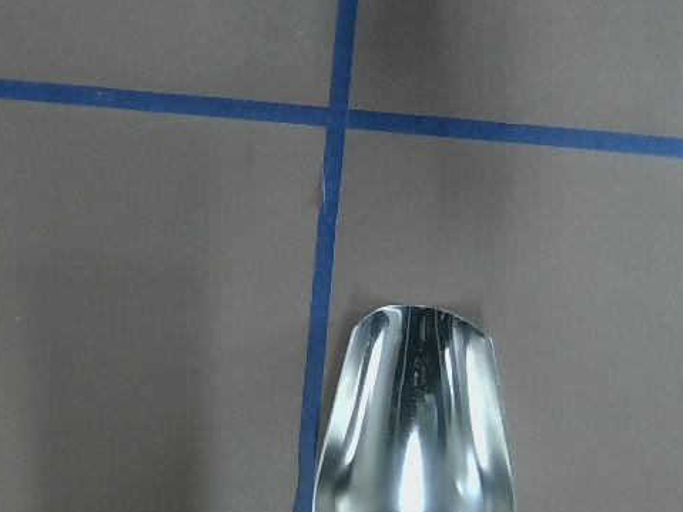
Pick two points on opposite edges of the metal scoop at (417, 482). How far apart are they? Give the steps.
True span: about 10.0 cm
Endpoints: (315, 482), (512, 482)
Span in the image = 512 - 315 = 197 px
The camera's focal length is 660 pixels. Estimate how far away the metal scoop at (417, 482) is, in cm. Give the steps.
Depth = focal length * true span / span in the image = 660 * 10.0 / 197 = 33.5 cm
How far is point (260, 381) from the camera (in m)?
0.347
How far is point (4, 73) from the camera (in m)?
0.338
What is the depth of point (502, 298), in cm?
34.6
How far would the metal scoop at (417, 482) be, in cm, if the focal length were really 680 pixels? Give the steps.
Depth = focal length * true span / span in the image = 680 * 10.0 / 197 = 34.5 cm
